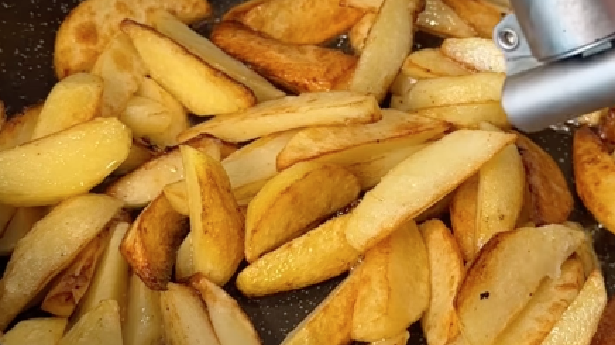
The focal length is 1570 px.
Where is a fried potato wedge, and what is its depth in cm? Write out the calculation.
Position in the image: (291, 116)
Endpoints: (179, 135), (375, 103)
Size in the image = sqrt((375 - 179)**2 + (135 - 103)**2) = 199 px
Actual size ~ 6.6 cm
Distance = focal length * actual size / size in the image = 1570 * 6.6 / 199 = 52.1 cm
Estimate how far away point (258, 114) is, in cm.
52.4
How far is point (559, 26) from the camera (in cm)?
39.7
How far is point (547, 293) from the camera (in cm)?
49.1
